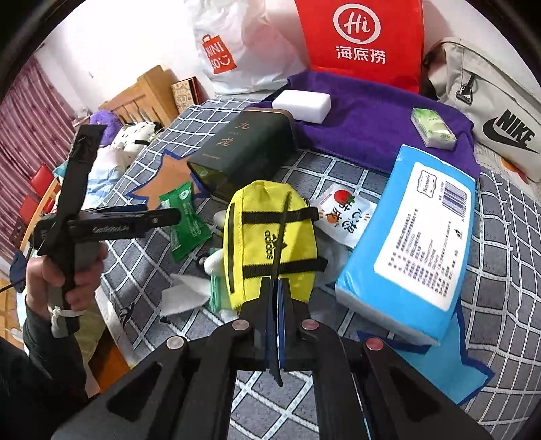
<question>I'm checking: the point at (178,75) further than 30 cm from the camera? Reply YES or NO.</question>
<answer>YES</answer>
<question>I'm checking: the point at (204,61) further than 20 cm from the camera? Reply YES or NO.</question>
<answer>YES</answer>
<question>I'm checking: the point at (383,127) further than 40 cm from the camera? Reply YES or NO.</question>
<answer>NO</answer>
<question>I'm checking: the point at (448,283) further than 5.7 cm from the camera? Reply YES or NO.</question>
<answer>YES</answer>
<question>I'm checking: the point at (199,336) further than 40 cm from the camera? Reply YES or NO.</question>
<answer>NO</answer>
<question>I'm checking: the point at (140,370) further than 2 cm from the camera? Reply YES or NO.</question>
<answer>YES</answer>
